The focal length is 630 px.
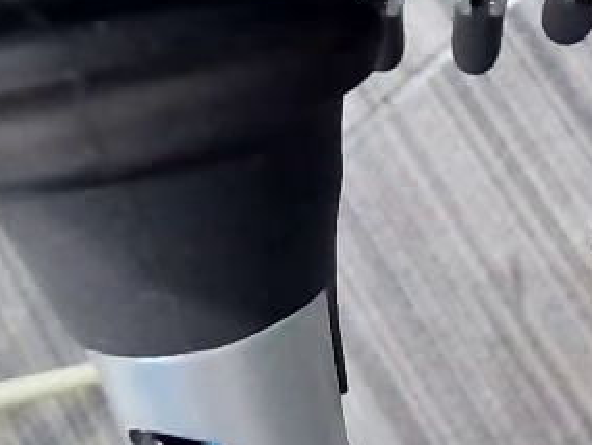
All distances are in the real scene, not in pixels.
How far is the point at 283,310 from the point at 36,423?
0.858 metres

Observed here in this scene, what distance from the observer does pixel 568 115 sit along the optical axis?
1.509 ft

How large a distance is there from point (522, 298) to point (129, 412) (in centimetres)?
46.5

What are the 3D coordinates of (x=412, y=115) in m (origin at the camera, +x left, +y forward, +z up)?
(-0.103, 0.535, 0.094)

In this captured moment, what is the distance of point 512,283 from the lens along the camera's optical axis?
1.620 feet

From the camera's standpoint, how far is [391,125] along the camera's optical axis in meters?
0.548

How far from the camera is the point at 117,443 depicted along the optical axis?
75.5 cm

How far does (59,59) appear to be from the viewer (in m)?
0.051

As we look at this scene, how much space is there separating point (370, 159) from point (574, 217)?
187mm

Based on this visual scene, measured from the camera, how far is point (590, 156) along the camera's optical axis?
45.2 cm

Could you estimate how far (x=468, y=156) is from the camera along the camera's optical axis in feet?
1.668

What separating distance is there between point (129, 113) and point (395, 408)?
1.802ft

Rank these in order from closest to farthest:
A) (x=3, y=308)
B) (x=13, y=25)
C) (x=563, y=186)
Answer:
(x=13, y=25)
(x=563, y=186)
(x=3, y=308)

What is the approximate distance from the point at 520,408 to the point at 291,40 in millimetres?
510

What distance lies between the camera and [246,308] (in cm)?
6.3

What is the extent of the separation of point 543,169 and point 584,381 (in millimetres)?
171

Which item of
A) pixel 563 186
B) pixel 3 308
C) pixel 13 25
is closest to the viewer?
pixel 13 25

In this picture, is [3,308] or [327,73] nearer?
[327,73]

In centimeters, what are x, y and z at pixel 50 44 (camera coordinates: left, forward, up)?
(1.8, 5.0, 1.3)

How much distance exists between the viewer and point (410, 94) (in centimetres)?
53.6

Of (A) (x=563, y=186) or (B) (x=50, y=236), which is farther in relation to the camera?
(A) (x=563, y=186)

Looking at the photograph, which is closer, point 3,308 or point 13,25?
point 13,25

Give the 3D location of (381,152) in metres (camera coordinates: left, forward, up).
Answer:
(-0.078, 0.555, 0.063)
